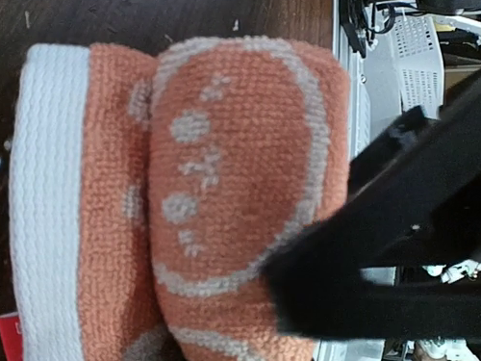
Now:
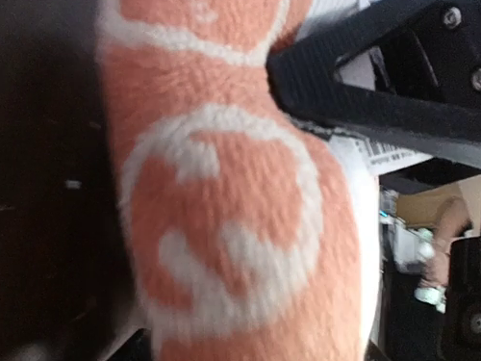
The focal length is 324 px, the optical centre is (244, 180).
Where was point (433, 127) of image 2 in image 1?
moved
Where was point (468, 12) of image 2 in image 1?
moved
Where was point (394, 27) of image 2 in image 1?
moved
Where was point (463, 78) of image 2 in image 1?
moved
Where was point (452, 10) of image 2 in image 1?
moved
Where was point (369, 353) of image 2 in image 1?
on the gripper
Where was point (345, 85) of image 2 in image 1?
moved
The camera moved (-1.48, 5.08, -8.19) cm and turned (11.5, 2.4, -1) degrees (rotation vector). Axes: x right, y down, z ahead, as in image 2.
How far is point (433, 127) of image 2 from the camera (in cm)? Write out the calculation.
Match in image 1: it moved, so can't triangulate
Depth by eye ≈ 6.8 cm
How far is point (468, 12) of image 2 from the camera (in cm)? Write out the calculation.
Match in image 1: it moved, so can't triangulate
Depth by eye ≈ 7.2 cm
